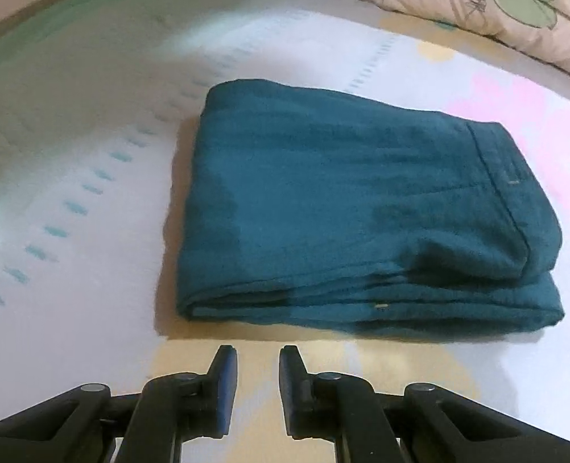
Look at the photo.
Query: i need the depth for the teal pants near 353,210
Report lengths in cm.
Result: Its depth is about 32.8 centimeters.
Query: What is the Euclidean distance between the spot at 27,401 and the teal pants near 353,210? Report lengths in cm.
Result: About 27.7 centimeters, straight-line.
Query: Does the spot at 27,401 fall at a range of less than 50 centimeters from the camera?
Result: yes
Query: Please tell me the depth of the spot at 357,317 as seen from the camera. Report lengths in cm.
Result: I'd estimate 28.3 centimeters.
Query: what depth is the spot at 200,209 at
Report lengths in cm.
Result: Depth: 31.3 centimeters.
